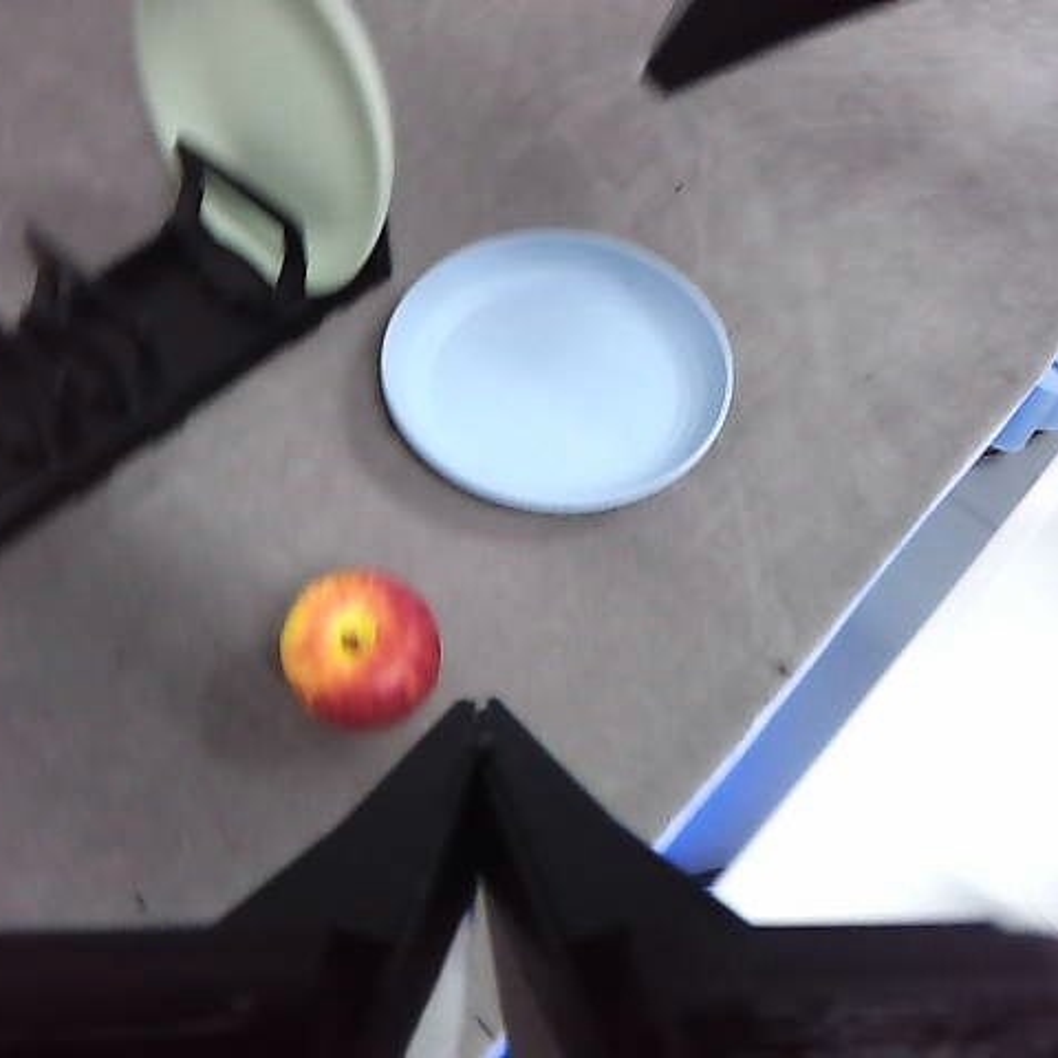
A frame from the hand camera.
**Suppose someone pokes the apple so it slides right in the picture; does it go away from the centre or toward the centre of the frame?**
toward the centre

**Would a computed width ratio of the apple over the blue plate at column 560, row 373 above one be a mistake?**
yes

**Say someone nudges the apple straight away from the middle of the picture. Would it slide right or left?**
left

**If the blue plate at column 560, row 373 and the apple were each packed in a box cut exactly to size, which box would the blue plate at column 560, row 373 go into, the bigger box or the smaller box?**
the bigger box

